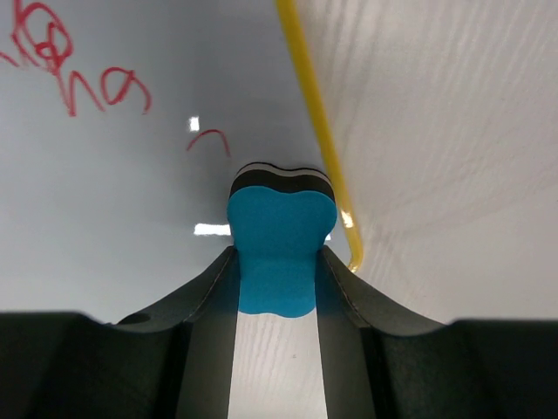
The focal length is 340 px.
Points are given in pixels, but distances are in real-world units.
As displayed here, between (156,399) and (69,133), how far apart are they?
0.364ft

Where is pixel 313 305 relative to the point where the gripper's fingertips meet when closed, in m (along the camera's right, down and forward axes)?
(0.017, 0.025, 0.008)

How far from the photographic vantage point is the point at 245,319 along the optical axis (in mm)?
204

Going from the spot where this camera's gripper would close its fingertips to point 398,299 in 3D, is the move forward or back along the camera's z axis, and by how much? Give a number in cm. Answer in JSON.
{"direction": "forward", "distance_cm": 5.0}

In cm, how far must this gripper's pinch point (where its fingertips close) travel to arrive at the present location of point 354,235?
4.2

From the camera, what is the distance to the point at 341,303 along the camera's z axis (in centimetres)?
8.5

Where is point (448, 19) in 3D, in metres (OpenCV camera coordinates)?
(0.055, -0.064, 0.110)

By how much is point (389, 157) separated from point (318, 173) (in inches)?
1.18

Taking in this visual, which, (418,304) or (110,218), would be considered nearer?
(110,218)

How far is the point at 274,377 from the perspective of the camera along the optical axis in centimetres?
24.9

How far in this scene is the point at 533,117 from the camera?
0.436 feet

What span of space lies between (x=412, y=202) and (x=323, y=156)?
5.0cm

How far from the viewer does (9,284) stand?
175 mm

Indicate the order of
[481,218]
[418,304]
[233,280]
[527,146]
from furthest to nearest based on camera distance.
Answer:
1. [418,304]
2. [481,218]
3. [527,146]
4. [233,280]

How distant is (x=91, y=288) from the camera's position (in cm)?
18.0

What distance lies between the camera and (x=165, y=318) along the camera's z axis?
74 mm

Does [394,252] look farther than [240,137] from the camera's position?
Yes

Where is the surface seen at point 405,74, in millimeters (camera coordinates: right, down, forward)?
(45, -50, 120)

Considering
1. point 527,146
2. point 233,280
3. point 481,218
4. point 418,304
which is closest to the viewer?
point 233,280

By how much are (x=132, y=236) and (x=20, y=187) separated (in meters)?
0.049

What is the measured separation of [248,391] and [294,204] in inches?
7.53

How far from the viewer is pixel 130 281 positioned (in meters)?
0.178

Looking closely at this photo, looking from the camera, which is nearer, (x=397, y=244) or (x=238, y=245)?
(x=238, y=245)

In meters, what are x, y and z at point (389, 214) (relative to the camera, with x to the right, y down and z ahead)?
(0.051, 0.000, 0.160)

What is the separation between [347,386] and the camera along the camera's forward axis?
0.074 metres

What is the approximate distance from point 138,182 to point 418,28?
12.0 centimetres

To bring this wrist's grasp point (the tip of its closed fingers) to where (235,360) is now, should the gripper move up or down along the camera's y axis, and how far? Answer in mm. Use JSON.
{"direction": "down", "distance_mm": 83}
